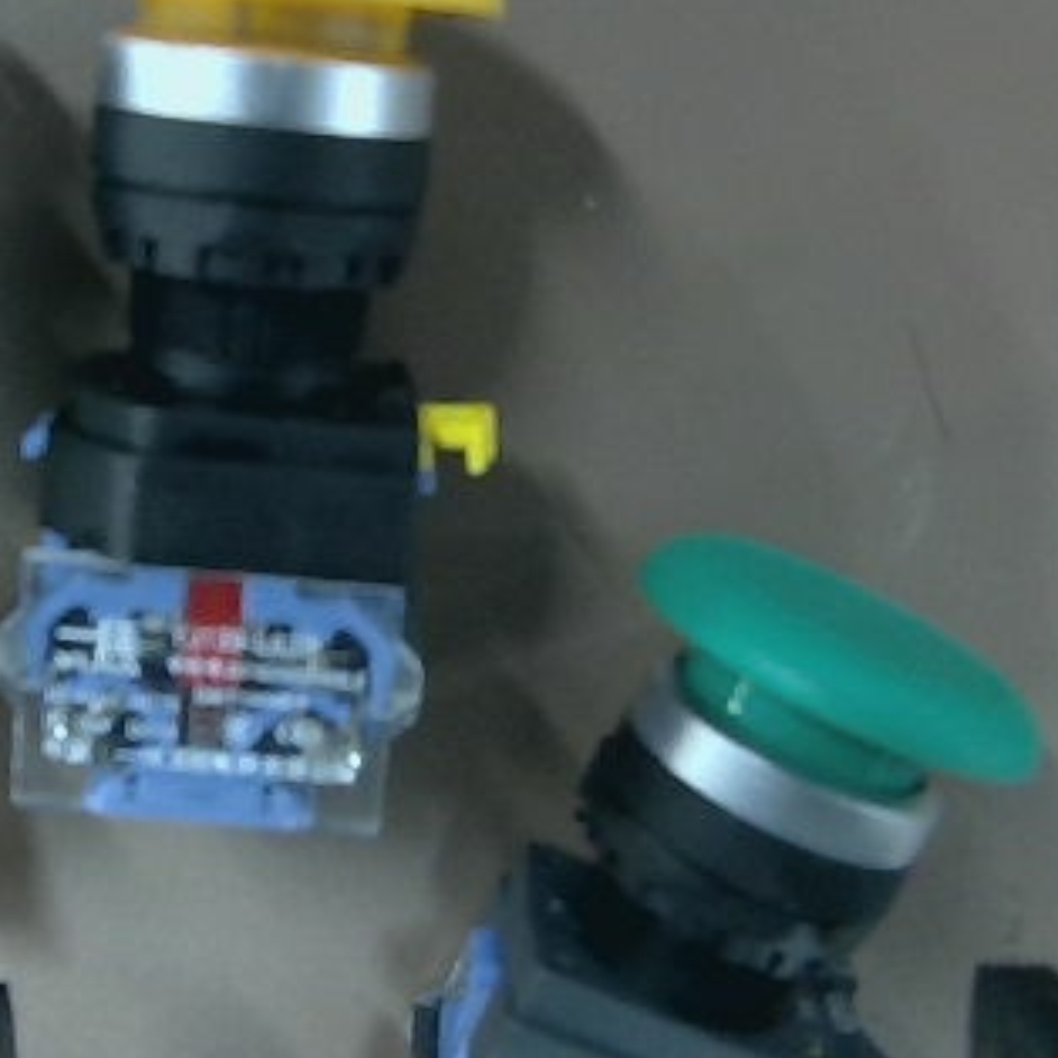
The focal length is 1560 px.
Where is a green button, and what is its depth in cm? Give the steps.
Location: (803, 665)
Opposite edges: (644, 587), (1024, 777)
Span in the image = √((1024 - 644)² + (777 - 587)²) = 425 px
Physical span ≈ 3.5 cm
Depth = focal length · physical span / span in the image = 1560 · 3.5 / 425 = 12.8 cm
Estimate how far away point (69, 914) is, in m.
0.17
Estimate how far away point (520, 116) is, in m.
0.16
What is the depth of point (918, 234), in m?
0.16
